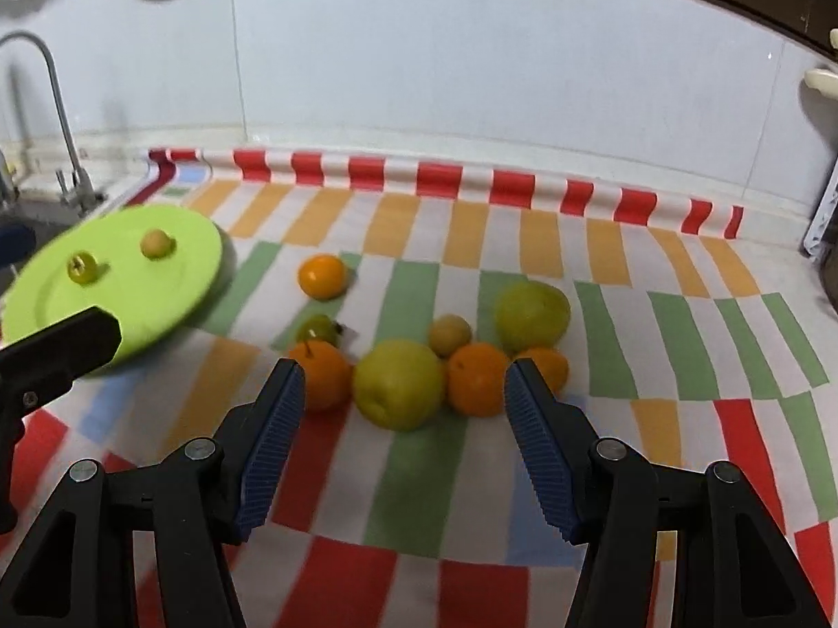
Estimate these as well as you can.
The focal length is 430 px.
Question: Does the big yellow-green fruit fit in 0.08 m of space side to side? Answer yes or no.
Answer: yes

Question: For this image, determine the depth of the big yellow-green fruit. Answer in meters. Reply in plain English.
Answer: 0.204 m.

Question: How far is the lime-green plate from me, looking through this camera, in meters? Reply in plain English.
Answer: About 0.309 m.

